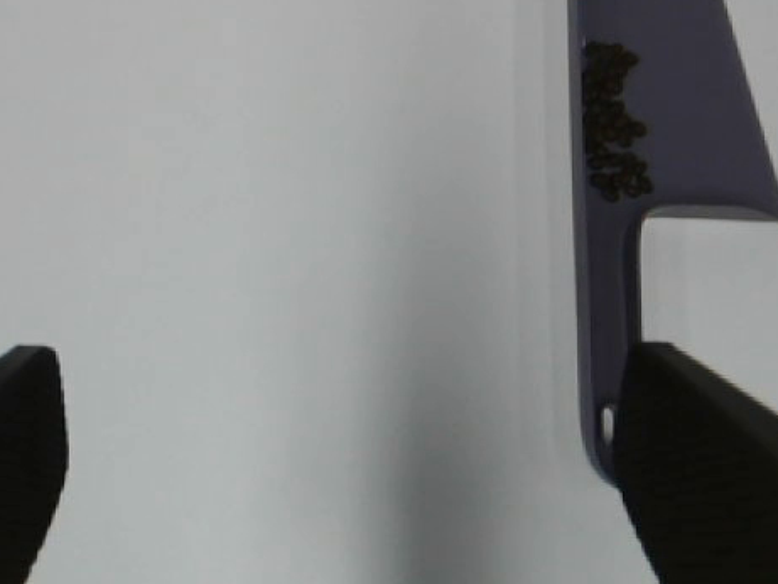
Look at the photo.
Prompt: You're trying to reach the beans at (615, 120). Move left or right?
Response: Right!

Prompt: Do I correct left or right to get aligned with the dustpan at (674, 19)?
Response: Right, I think.

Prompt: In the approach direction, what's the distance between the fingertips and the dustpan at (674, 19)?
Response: It's 39.2 cm.

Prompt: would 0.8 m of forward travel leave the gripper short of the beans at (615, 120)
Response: no

